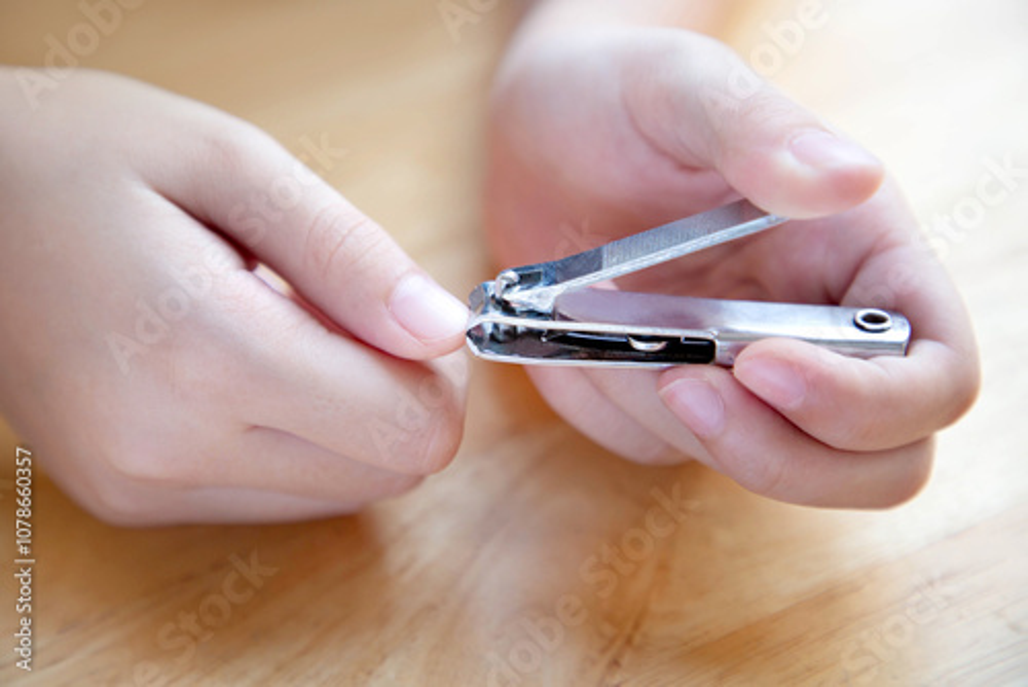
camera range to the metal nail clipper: 0.269 m.
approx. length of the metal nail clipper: 0.074 m.
